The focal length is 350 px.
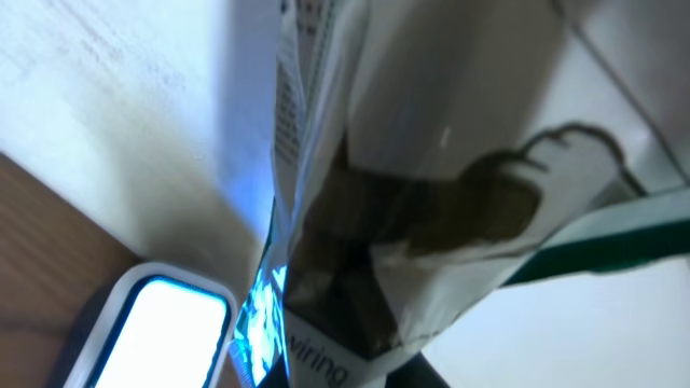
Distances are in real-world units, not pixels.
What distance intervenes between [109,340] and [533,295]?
0.921 feet

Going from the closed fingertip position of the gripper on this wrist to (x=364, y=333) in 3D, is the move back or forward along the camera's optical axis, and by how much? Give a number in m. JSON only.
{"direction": "back", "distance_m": 0.042}

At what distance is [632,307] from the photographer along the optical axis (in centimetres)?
24.9

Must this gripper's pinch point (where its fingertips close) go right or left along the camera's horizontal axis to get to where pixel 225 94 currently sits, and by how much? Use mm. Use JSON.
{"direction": "left", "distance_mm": 67}

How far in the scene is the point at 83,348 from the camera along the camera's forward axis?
7.41 inches

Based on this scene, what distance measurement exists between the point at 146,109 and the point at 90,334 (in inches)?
5.27

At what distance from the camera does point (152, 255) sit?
0.30 m

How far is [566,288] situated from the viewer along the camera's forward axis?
24.8cm

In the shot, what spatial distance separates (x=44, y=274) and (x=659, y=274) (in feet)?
1.38

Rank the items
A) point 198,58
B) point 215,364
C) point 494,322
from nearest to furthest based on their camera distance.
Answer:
point 198,58, point 215,364, point 494,322

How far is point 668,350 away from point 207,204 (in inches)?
14.63

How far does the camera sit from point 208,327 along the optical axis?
0.782 ft

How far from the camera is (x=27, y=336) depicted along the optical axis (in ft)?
0.74

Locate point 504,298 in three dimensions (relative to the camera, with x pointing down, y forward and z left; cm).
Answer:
(8.0, 26.4, -12.3)

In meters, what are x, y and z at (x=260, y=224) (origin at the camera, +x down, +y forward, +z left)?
(0.024, 0.260, 0.060)

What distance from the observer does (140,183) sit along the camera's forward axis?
0.25 m

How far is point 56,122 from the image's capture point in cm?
23.3

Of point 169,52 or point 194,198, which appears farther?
point 194,198

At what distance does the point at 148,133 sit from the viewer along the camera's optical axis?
0.23m

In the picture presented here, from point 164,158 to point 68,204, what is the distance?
11.2cm

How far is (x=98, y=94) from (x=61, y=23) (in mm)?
40

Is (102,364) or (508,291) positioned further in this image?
(508,291)

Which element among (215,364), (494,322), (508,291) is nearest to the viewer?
(215,364)

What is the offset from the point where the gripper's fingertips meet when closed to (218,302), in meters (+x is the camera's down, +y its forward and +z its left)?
(0.043, 0.151, 0.087)

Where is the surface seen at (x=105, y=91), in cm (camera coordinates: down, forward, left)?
(-6.2, 21.3, 14.5)

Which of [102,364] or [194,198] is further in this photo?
[194,198]

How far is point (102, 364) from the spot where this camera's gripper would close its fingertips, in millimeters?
175
